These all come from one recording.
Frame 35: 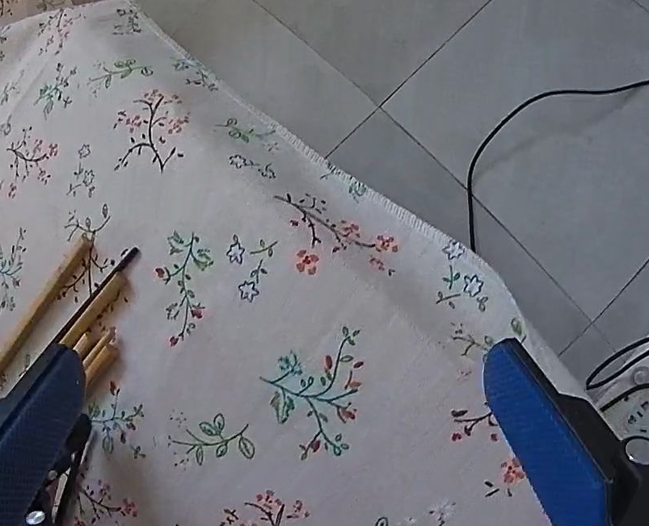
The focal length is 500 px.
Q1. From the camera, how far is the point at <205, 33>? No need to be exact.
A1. 23 inches.

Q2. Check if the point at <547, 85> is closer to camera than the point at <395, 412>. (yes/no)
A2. No.

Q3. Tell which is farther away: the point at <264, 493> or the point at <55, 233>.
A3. The point at <55, 233>.

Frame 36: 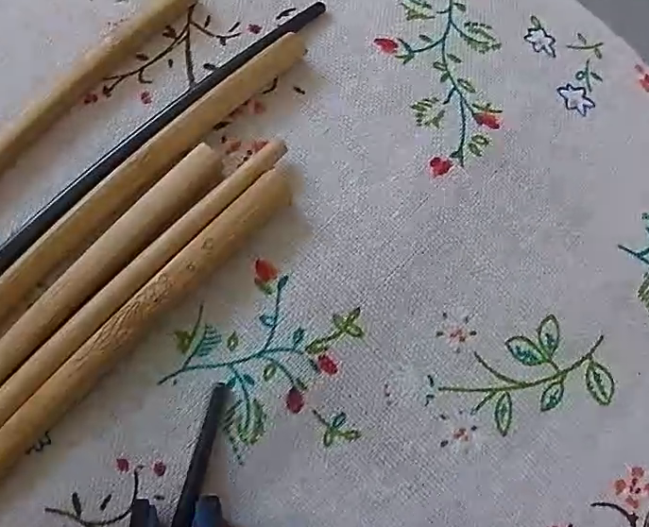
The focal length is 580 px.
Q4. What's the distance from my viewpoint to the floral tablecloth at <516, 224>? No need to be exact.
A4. 5 inches.

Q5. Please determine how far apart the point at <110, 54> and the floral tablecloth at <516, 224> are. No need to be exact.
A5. 4 inches.

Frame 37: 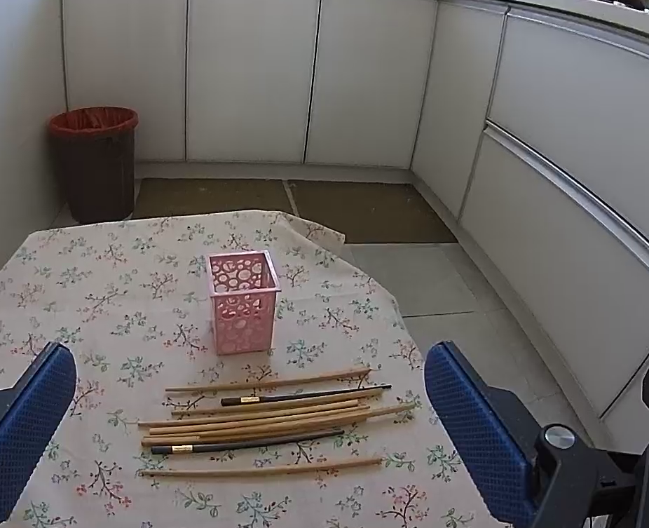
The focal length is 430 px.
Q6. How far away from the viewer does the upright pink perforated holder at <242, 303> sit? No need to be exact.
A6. 18 inches.

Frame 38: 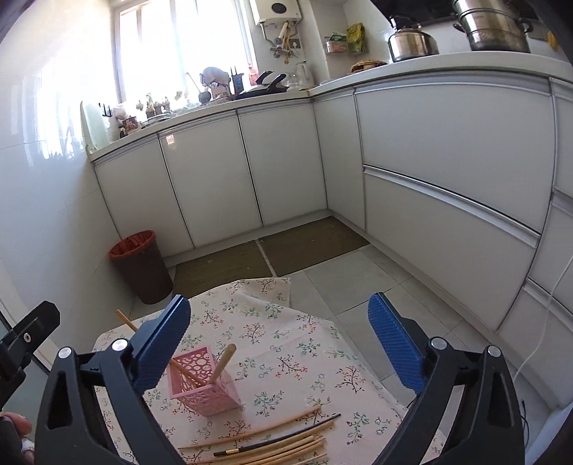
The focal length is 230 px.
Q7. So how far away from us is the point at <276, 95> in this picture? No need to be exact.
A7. 39 inches.

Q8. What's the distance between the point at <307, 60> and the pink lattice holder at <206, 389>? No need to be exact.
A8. 76 inches.

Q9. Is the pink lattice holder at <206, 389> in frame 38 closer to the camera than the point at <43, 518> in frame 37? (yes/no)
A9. Yes.

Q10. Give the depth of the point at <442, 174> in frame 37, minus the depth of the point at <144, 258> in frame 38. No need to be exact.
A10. 20 inches.

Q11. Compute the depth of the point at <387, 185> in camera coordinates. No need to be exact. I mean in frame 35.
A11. 19 inches.

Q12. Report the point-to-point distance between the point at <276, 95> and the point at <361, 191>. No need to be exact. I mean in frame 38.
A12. 25 inches.

